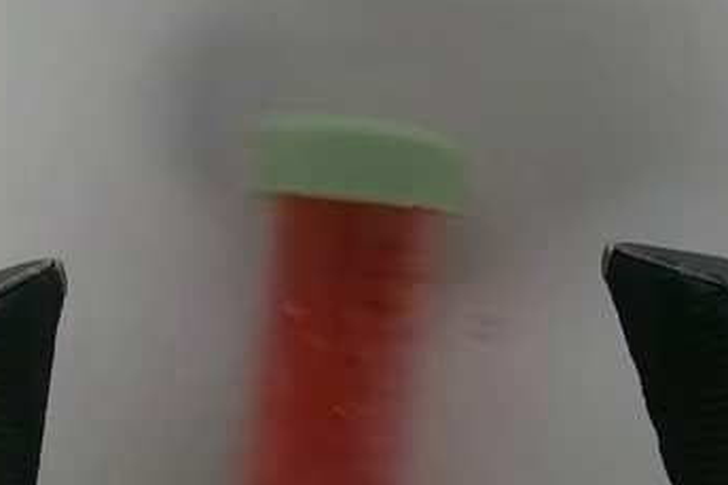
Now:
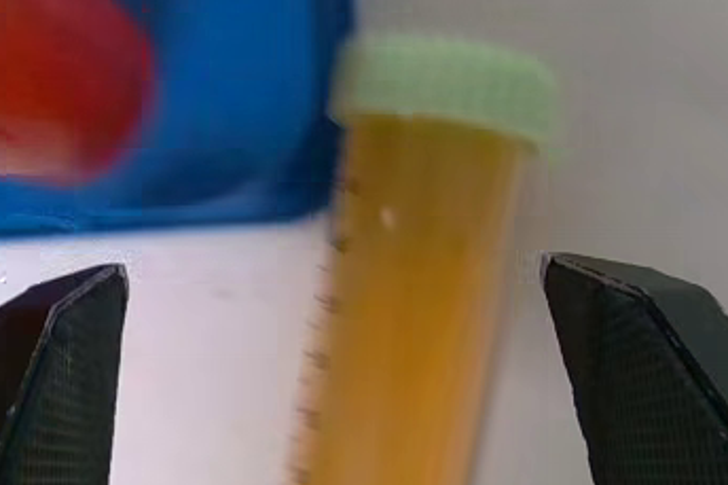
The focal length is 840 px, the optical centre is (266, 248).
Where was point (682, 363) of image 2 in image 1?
on the gripper
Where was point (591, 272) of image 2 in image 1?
on the gripper
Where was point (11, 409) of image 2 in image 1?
on the gripper
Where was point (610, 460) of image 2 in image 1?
on the gripper
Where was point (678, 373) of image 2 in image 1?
on the gripper
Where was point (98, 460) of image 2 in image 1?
on the gripper
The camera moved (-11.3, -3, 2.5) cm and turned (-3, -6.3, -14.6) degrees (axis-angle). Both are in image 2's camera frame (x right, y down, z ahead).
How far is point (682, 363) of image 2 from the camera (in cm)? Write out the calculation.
In image 1: it moves with the camera, so can't triangulate
Depth ~ 7.2 cm
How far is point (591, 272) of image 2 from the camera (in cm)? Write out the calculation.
In image 1: it moves with the camera, so can't triangulate
Depth ~ 9.4 cm
